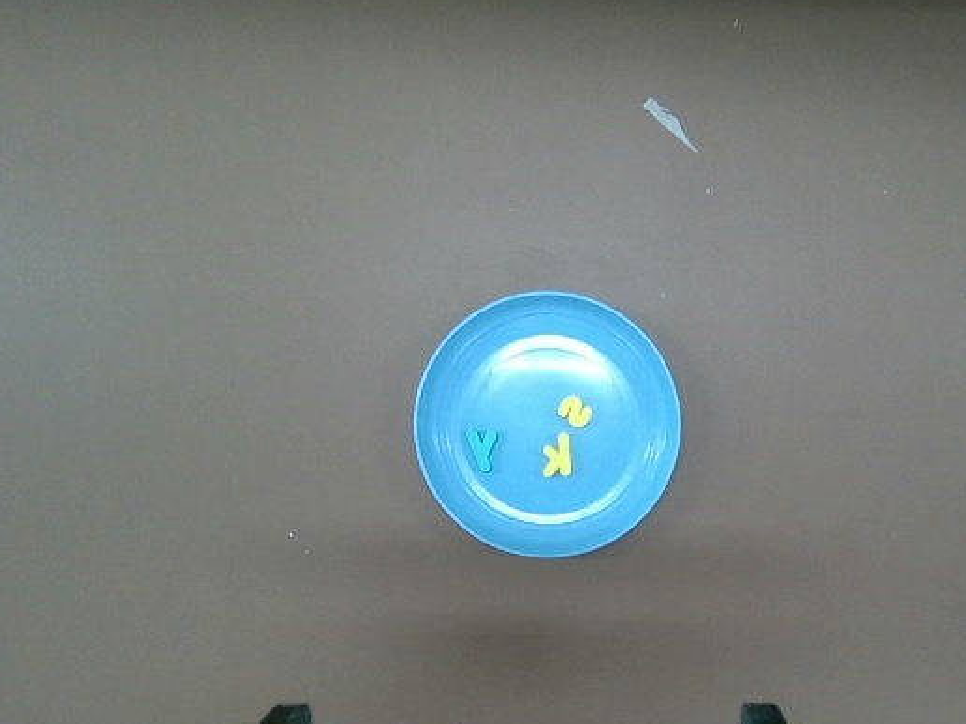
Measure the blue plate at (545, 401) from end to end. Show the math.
True size ~ 19.7 cm
Opposite edges: (414, 424), (680, 424)
Size in the image = 680 - 414 = 266 px
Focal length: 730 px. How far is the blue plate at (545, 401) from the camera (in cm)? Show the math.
Depth = focal length * true size / size in the image = 730 * 19.7 / 266 = 54.1 cm
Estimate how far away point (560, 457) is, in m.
0.554
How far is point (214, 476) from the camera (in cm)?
56.4
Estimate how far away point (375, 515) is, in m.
0.566
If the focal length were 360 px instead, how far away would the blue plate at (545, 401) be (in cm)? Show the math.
Depth = focal length * true size / size in the image = 360 * 19.7 / 266 = 26.7 cm
